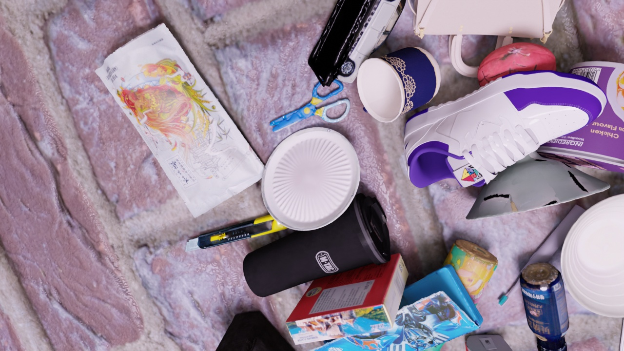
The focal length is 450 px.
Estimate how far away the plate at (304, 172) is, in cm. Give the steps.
Edges: (310, 127), (310, 230)
Physical size across the line of sight: about 14.9 cm
Apparent size = 230 - 127 = 103 px
Depth = focal length * physical size / apparent size = 450 * 14.9 / 103 = 65.1 cm
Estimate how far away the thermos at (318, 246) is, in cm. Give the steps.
Edges: (243, 265), (386, 224)
Physical size across the line of sight: about 22.3 cm
Apparent size = sqrt((386 - 243)^2 + (265 - 224)^2) = 149 px
Depth = focal length * physical size / apparent size = 450 * 22.3 / 149 = 67.3 cm
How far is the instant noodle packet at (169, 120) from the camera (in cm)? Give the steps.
Edges: (127, 42), (231, 197)
Physical size across the line of sight: about 28.2 cm
Apparent size = sqrt((231 - 127)^2 + (197 - 42)^2) = 187 px
Depth = focal length * physical size / apparent size = 450 * 28.2 / 187 = 67.9 cm
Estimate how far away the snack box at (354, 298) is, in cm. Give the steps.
Edges: (285, 321), (406, 283)
Physical size across the line of sight: about 17.9 cm
Apparent size = sqrt((406 - 285)^2 + (321 - 283)^2) = 127 px
Depth = focal length * physical size / apparent size = 450 * 17.9 / 127 = 63.4 cm
